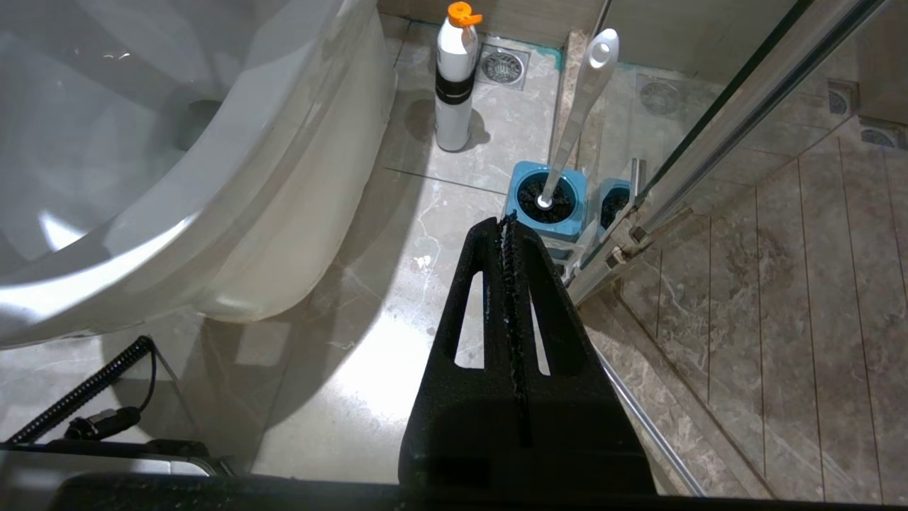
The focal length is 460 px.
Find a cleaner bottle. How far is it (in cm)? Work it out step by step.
Location: (454, 78)
Edges: (435, 75), (474, 78)
Size in pixels = sqrt((474 - 435)^2 + (78 - 75)^2) = 39 px
Real size: about 5.6 cm
Depth = focal length * real size / size in pixels = 460 * 5.6 / 39 = 66.1 cm
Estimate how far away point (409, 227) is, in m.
0.732
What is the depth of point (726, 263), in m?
0.700
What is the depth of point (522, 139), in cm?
81.3
